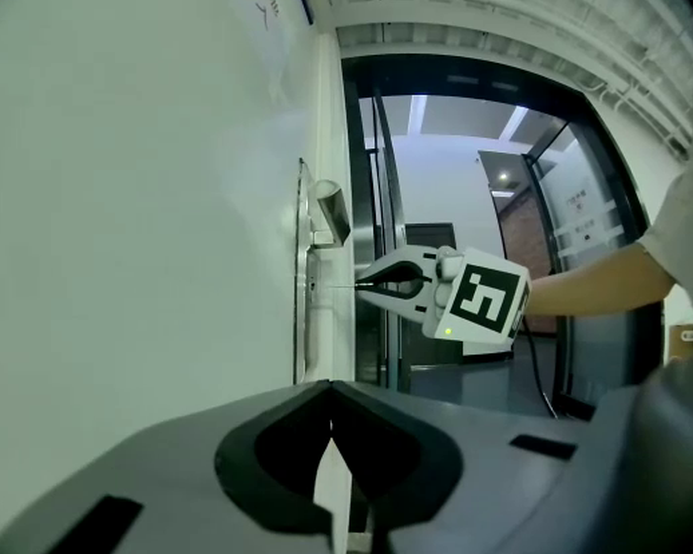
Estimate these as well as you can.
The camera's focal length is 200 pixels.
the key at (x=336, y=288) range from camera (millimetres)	348
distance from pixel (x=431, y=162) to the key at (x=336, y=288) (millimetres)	4054
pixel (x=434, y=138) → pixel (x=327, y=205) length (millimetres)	4598
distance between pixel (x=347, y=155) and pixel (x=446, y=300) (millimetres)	443
